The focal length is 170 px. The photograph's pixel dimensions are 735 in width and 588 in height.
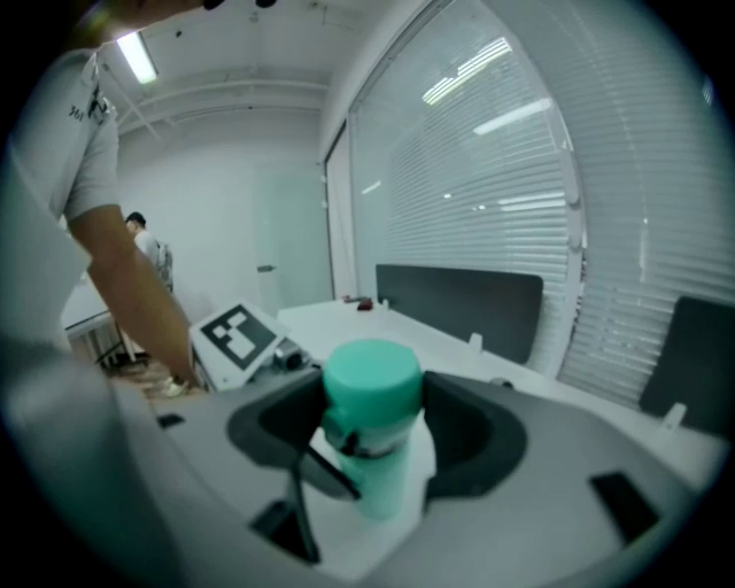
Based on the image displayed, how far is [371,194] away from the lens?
1.01m

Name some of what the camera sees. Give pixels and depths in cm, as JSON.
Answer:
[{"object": "lid", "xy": [370, 385], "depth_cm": 8.7}]

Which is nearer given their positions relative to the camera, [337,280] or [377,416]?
[377,416]

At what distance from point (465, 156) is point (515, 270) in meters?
0.40

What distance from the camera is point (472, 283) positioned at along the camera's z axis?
0.47 meters

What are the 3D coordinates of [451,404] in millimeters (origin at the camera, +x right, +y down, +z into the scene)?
(42, 59, 74)

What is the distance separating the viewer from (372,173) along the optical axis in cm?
96.5

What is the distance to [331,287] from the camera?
88.70 inches

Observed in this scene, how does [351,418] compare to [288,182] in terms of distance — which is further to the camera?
[288,182]

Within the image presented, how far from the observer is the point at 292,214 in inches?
76.77

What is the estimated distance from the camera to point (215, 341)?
0.11 m

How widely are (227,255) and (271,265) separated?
56.4 cm

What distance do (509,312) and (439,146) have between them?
24.87 inches

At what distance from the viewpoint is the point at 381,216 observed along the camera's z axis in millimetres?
946

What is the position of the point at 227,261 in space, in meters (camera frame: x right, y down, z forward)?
(-1.714, -0.346, 1.722)

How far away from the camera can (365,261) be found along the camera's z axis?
1207 mm

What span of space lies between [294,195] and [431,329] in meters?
2.21
